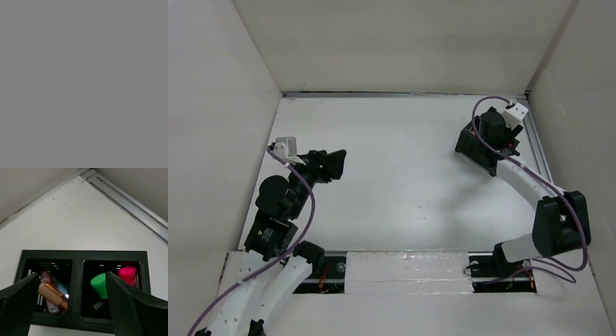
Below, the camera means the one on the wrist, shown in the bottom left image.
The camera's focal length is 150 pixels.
| Euclidean distance to the box at (x=78, y=257) from fingertips | 6.7 centimetres |
